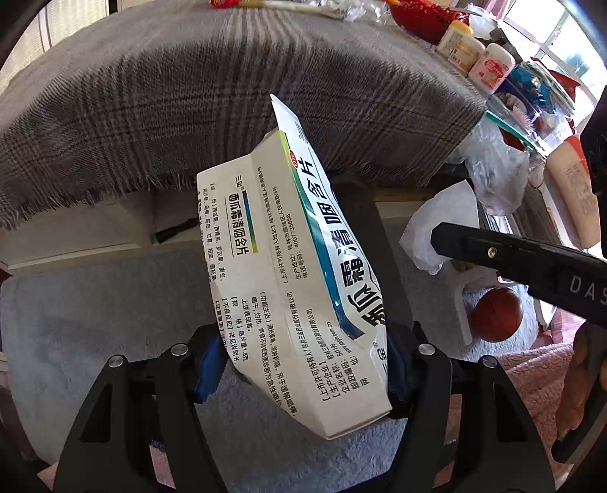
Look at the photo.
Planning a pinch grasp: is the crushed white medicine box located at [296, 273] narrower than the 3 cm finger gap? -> Nope.
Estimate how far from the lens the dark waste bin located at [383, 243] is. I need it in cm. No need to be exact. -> Roughly 26 cm.
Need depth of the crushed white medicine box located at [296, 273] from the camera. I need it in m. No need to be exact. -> Roughly 0.09 m.
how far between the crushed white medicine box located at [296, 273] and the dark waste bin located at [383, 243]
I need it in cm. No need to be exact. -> Roughly 19 cm.
